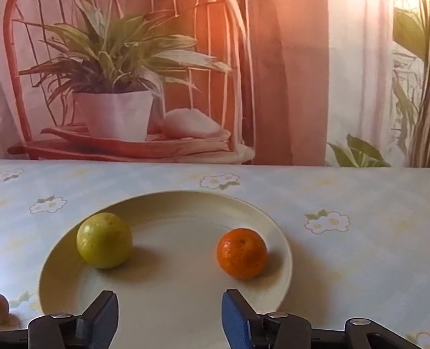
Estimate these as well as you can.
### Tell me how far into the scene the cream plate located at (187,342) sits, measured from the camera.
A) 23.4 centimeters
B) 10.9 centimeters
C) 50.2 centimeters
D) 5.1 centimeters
A)

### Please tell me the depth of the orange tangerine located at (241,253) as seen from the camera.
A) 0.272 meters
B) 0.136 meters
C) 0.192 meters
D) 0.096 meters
A)

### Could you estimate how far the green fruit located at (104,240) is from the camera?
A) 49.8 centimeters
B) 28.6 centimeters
B)

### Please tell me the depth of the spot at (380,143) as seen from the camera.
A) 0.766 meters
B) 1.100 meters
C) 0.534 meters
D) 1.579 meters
C)

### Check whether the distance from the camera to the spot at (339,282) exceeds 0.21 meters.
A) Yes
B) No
A)

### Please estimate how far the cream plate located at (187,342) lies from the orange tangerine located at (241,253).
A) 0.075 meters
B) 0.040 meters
A)

